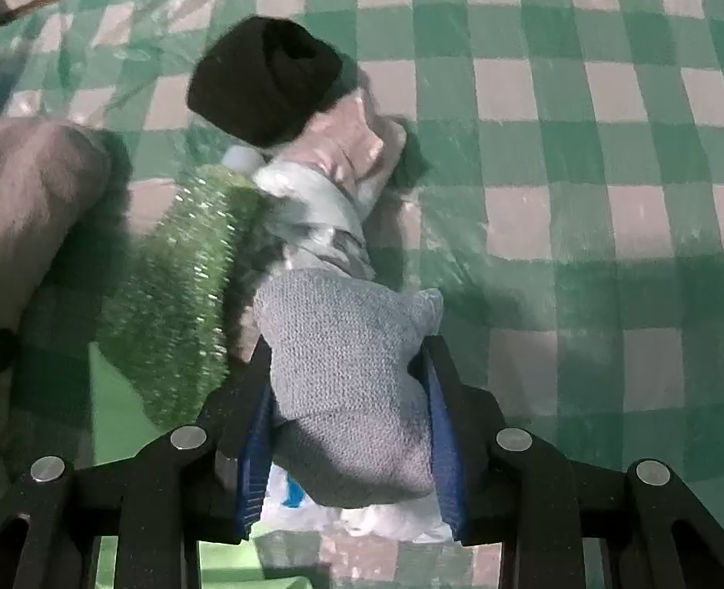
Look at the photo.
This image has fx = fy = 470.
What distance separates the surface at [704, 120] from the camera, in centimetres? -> 18.5
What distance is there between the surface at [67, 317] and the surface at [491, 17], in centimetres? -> 26.7
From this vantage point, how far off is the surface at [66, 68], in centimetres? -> 23.5
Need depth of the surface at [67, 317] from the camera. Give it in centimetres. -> 20.6
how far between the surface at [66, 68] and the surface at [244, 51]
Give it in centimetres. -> 15.8
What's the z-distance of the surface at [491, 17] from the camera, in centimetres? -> 20.8
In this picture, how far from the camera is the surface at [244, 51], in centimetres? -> 17.5
